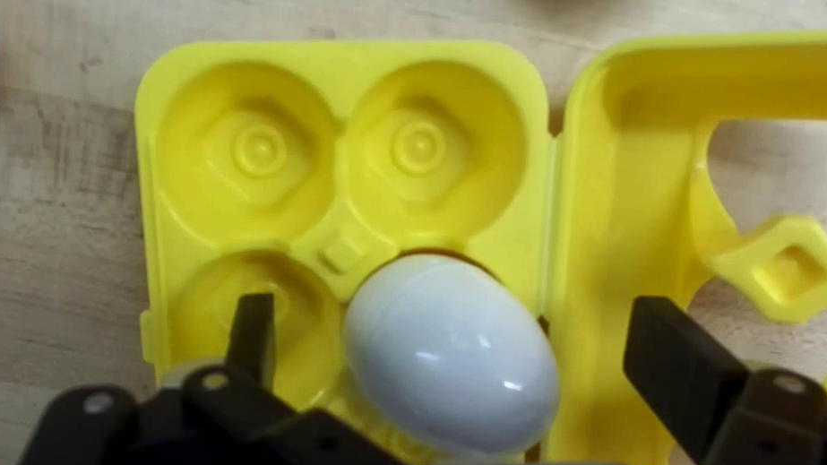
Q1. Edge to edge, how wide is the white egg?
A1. The white egg: about 55 mm.

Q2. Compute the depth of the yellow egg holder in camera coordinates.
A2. The depth is 167 mm.

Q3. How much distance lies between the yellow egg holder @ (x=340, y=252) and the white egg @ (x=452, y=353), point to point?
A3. Looks like 38 mm.

